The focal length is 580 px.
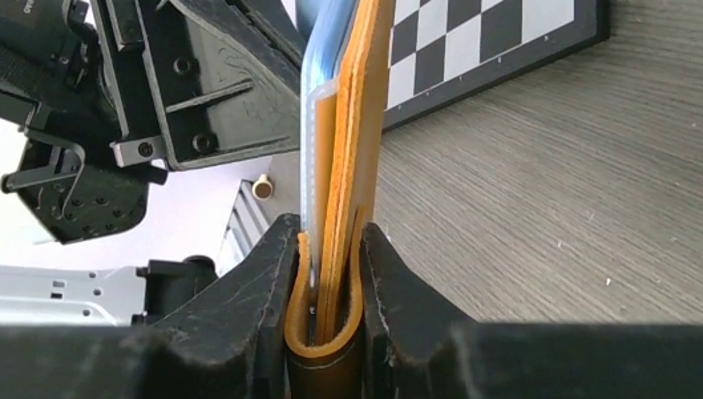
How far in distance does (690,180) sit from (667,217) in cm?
1.8

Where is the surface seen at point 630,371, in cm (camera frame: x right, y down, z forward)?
(1.6, 1.0, 3.3)

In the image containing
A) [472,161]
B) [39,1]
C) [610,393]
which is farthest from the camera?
[472,161]

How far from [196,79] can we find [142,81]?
0.027 meters

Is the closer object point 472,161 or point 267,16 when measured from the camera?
point 267,16

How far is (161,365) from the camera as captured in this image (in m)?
0.039

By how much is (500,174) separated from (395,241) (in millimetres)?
113

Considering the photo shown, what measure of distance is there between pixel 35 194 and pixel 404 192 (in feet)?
0.811

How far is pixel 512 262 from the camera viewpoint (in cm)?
32.4

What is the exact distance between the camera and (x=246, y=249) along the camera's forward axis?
2.438 feet

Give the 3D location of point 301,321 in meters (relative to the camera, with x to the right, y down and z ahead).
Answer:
(-0.009, 0.021, 0.101)

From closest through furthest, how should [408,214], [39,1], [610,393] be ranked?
[610,393] → [39,1] → [408,214]

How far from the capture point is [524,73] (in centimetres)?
32.6

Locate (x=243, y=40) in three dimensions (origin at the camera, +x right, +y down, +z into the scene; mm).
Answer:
(-36, -52, 186)

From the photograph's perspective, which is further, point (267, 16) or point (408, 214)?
point (408, 214)

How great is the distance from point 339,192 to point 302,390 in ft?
0.116

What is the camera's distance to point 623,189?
26.9cm

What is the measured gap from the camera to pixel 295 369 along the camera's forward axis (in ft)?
0.318

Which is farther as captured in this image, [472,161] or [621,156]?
[472,161]

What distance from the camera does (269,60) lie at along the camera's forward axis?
0.182 m

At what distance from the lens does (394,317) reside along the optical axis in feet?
0.276

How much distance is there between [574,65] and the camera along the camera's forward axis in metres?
0.309

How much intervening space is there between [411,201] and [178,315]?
345 mm
